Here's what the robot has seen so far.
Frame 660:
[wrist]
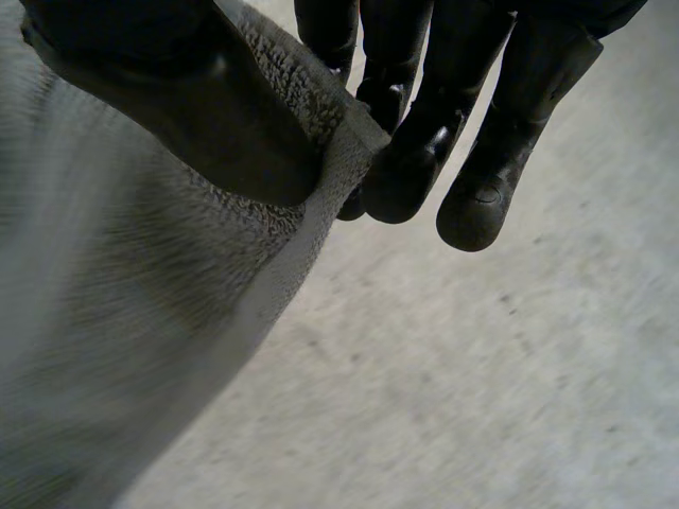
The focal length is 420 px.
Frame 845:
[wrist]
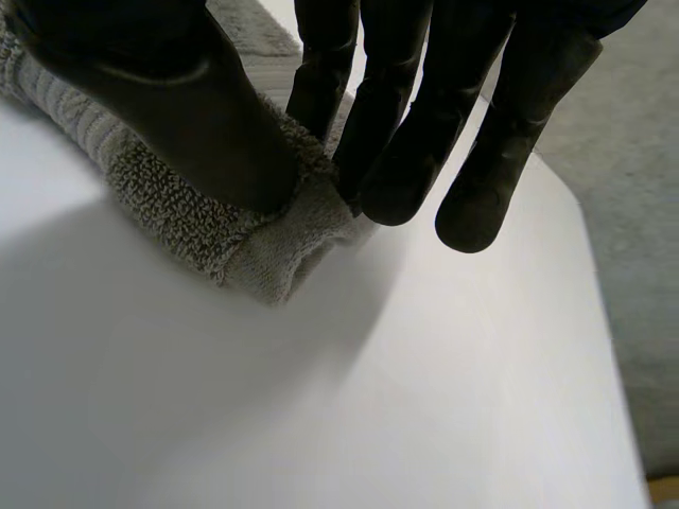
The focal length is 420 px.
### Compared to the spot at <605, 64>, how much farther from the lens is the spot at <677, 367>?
16.4 centimeters

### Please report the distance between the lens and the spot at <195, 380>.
11.3 centimeters

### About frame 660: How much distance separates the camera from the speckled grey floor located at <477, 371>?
61.3 centimeters

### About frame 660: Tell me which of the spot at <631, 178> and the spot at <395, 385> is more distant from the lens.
the spot at <631, 178>

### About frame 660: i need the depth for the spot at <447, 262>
65.9 centimeters

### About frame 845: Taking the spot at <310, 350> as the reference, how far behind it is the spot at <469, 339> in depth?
6.7 centimeters

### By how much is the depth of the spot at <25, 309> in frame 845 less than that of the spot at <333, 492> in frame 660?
43.9 centimeters

